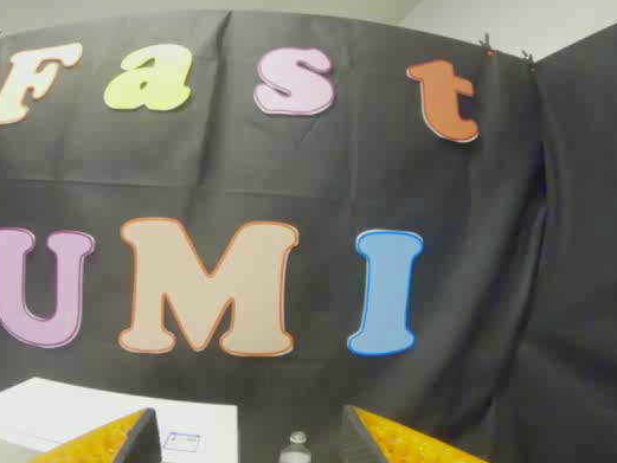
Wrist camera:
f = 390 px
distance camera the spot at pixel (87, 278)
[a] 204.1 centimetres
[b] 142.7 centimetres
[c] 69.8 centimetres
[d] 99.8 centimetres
c
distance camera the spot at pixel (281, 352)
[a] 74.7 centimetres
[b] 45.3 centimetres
a
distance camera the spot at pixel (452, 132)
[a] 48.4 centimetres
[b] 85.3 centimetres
b
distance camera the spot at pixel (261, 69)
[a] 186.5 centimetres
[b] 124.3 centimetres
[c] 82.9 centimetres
c
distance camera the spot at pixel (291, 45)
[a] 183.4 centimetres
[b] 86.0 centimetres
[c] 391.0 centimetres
b
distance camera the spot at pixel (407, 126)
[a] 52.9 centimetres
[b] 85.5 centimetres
b
